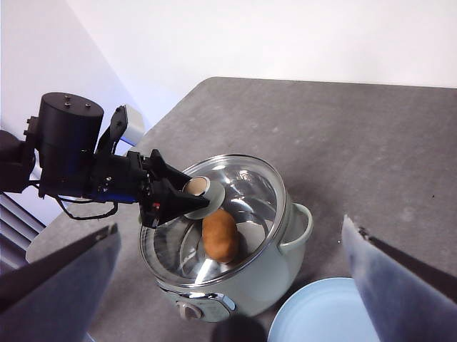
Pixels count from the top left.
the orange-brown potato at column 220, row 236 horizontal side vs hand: left
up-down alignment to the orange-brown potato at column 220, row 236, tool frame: down 201 mm
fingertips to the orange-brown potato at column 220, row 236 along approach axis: 307 mm
